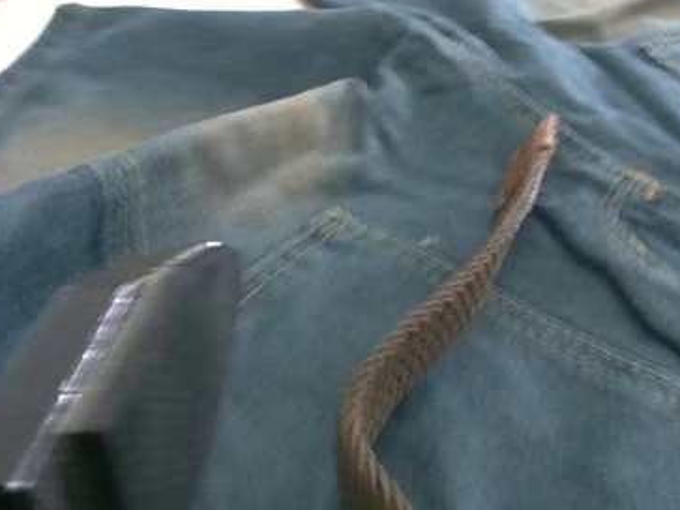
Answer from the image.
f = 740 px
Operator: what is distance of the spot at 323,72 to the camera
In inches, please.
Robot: It's 11.9 in away.
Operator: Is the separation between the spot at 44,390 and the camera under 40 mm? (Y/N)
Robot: N
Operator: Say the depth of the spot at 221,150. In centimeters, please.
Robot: 27.3 cm.
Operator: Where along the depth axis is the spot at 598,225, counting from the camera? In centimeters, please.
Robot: Roughly 23.7 cm from the viewpoint.
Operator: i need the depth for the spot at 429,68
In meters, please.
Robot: The camera is 0.295 m from the spot at 429,68.
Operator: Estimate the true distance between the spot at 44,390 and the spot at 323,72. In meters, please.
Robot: Around 0.252 m.
